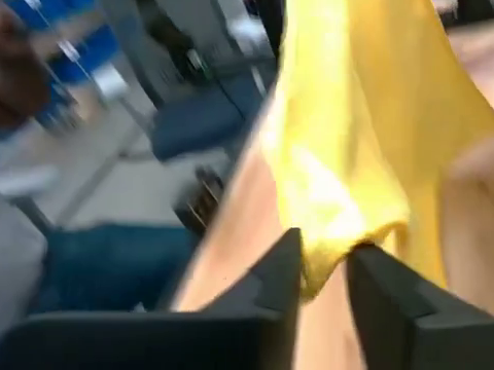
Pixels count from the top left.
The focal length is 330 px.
Measure the gap from the fingertips to the towel at (323, 242). [centimeters] Number only. Answer: 1.3
